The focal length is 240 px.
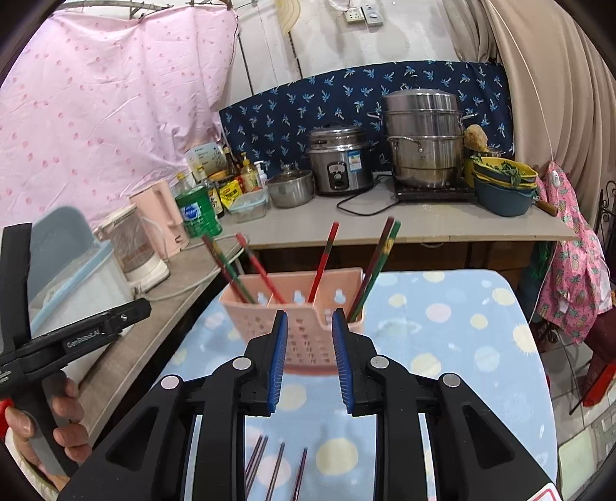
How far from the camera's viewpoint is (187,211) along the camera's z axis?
2.354ft

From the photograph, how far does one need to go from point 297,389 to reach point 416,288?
0.964 ft

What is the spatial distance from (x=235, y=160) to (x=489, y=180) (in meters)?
1.157

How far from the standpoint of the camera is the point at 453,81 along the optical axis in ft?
2.204

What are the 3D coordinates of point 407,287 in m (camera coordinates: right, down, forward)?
(0.196, 0.057, 0.449)

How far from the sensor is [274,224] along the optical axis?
0.782 m

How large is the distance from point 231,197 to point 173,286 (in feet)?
1.866

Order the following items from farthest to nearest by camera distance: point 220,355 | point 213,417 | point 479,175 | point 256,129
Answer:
point 256,129, point 479,175, point 220,355, point 213,417

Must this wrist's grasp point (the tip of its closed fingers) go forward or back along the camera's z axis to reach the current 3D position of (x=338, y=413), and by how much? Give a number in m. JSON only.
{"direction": "forward", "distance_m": 0.140}

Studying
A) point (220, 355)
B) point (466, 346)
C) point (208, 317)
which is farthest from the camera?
point (208, 317)

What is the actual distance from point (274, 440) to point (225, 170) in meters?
1.218

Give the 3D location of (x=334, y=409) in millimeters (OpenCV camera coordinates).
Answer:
(34, 202, 276)

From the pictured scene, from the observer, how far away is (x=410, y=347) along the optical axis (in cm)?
33.1

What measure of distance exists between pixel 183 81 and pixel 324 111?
0.674 m

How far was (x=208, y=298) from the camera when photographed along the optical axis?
572mm

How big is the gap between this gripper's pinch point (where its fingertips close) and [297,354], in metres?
0.215

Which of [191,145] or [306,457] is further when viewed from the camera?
[191,145]

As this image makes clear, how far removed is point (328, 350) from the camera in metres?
0.300

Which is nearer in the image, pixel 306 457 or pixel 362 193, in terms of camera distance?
pixel 306 457

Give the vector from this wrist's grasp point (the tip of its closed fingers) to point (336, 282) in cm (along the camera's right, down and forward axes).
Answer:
(3.4, -0.6, 18.2)

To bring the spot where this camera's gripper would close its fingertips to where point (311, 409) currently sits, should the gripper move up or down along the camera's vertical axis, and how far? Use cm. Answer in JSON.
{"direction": "down", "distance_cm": 17.0}

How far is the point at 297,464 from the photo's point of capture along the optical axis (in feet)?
0.703

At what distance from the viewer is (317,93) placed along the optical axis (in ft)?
2.900

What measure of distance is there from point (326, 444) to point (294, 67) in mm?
1378

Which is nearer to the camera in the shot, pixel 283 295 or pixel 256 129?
pixel 283 295

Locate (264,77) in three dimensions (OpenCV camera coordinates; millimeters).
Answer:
(-238, -954, 971)

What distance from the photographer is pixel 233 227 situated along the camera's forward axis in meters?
0.841
